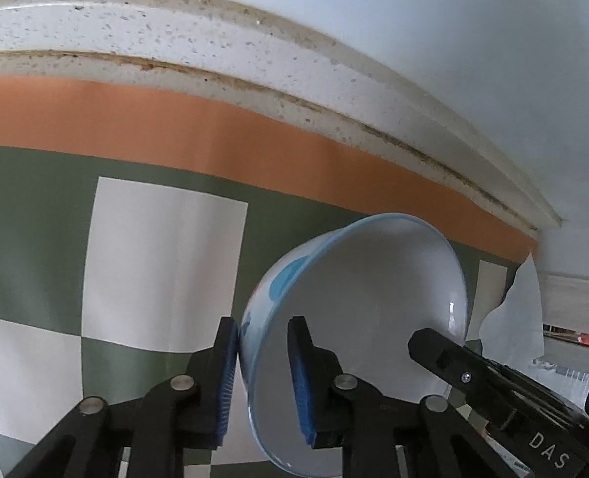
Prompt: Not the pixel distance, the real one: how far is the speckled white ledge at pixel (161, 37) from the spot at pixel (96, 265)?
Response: About 109 millimetres apart.

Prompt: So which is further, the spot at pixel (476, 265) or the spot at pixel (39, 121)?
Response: The spot at pixel (476, 265), by depth.

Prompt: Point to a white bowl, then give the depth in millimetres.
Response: (361, 321), 152 millimetres

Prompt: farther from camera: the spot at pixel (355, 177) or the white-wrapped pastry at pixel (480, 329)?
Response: No white-wrapped pastry in view, so I can't say.

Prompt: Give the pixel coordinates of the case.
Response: I can't see the case here.

